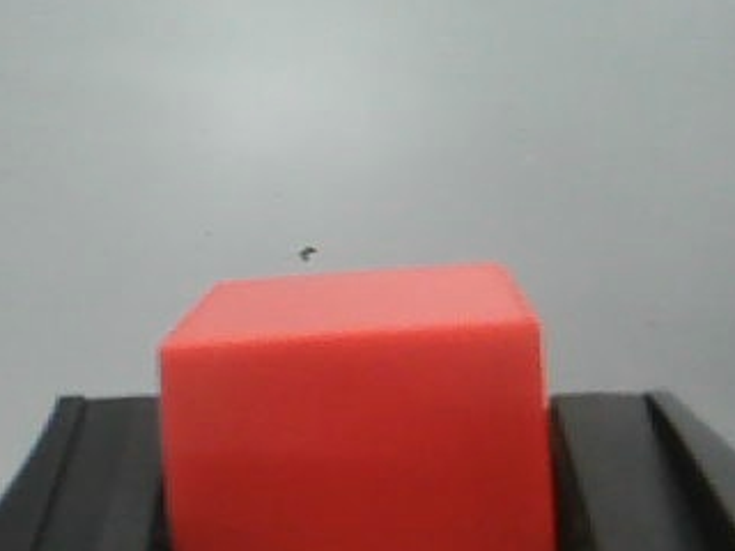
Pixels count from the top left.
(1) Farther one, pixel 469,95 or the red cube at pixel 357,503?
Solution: I'd go with pixel 469,95.
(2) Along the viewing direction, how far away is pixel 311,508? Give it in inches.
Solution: It's about 4.0 inches away.
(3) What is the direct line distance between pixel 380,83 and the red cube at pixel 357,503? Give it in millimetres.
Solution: I get 1474 millimetres.
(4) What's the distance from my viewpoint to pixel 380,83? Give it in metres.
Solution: Roughly 1.549 metres.
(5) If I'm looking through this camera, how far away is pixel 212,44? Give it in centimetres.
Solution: Close to 161.2 centimetres.
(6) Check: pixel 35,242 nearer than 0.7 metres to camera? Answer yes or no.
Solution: no
